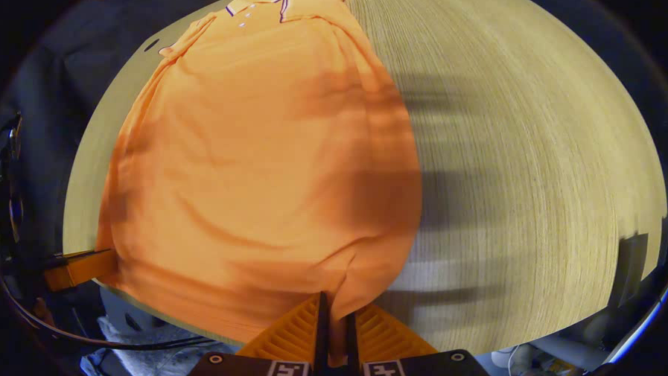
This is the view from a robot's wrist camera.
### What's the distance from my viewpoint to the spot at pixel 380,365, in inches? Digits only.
2.4

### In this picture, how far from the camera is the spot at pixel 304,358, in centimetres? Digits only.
7.4

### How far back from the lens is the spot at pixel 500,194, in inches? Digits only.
5.0

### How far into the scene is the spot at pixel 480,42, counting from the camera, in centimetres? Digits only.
16.9

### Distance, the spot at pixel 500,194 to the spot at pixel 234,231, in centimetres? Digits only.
18.1

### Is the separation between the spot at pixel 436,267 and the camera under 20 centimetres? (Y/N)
Y

